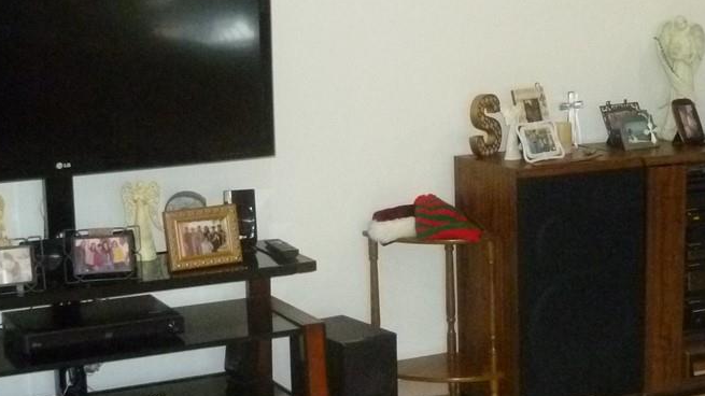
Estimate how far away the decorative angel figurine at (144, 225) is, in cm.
406.4
